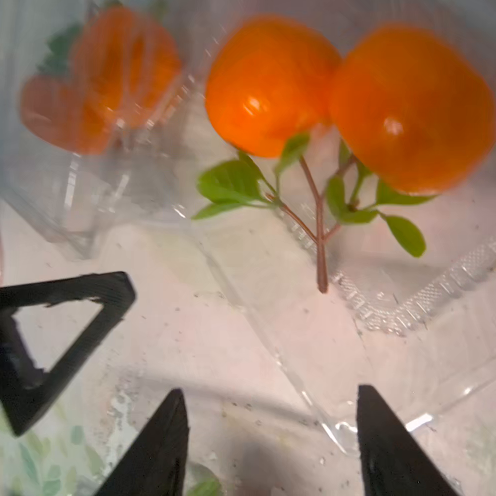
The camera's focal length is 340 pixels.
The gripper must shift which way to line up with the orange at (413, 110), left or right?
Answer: right
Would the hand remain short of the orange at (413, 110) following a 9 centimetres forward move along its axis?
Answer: no
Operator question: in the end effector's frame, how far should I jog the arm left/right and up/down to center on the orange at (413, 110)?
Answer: right by 4.9 centimetres / up by 6.5 centimetres
